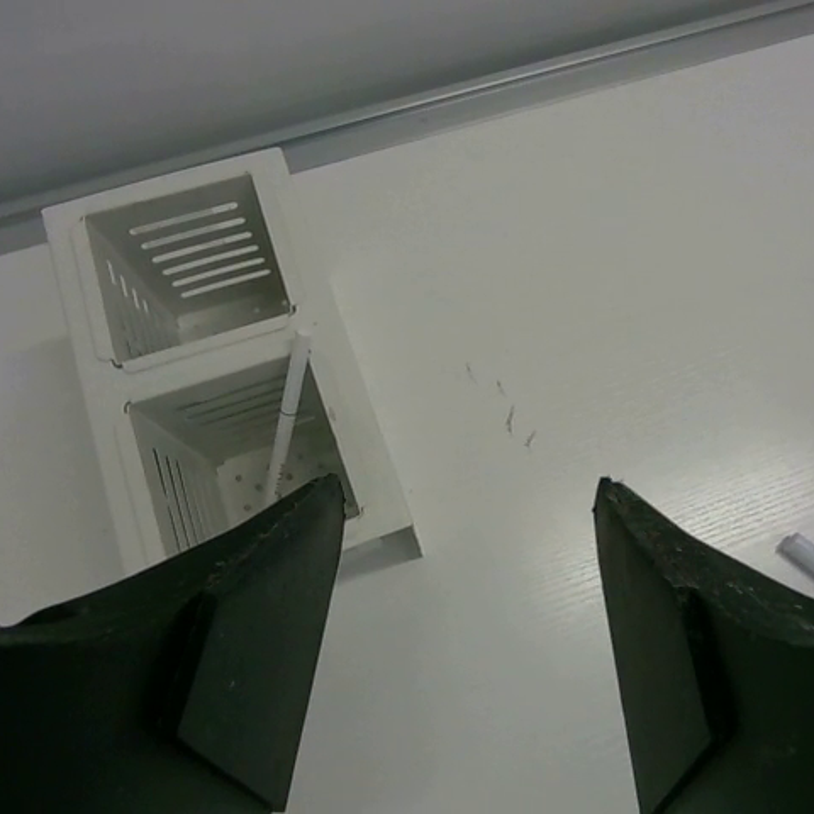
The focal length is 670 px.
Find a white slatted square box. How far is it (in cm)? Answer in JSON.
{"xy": [189, 278], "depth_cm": 35.4}
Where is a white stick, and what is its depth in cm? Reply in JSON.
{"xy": [301, 346], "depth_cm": 27.3}
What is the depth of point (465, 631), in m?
0.367
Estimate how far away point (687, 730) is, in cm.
7.9
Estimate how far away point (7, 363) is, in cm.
39.9
